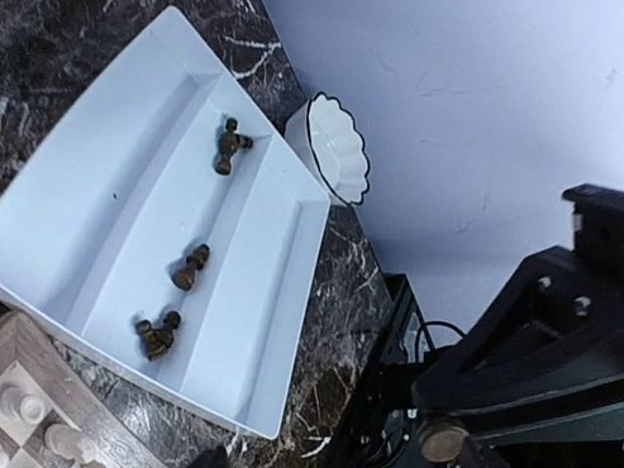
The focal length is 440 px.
As for the spot at pixel column 85, row 369 and the spot at pixel column 148, row 277, the farther away is the spot at pixel column 148, row 277.
As the crow flies, the spot at pixel column 148, row 277 to the spot at pixel column 484, row 394 is 9.8 inches.
The spot at pixel column 101, row 211 sits 10.9 inches from the camera.
